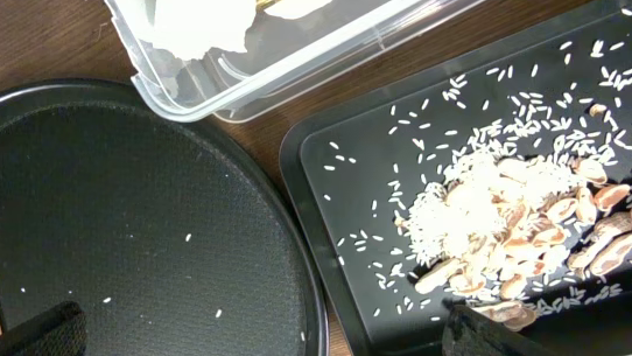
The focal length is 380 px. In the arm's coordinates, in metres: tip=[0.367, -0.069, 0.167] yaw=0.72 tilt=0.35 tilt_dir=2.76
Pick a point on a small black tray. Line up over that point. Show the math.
Small black tray: at (588, 332)
Where the gripper would land: (303, 208)
Offset right in the image ≈ 0.177 m
Offset up in the image ≈ -0.071 m
Image right, in the arm's axes = (cos(yaw), sin(yaw)) = (cos(0.72), sin(0.72)) = (0.752, 0.659)
Image up, in the arm's axes = (-sin(yaw), cos(yaw)) = (-0.659, 0.752)
Move = offset right × image right + offset up × image up = 0.177 × (0.752, 0.659) + (-0.071) × (-0.659, 0.752) = (0.180, 0.063) m
Target = tip + move = (0.367, -0.069) + (0.180, 0.063) = (0.547, -0.006) m
Distance to move = √(0.180² + 0.063²) = 0.191 m
Lined up already (within 0.02 m)? 0.191 ≥ 0.02, so no
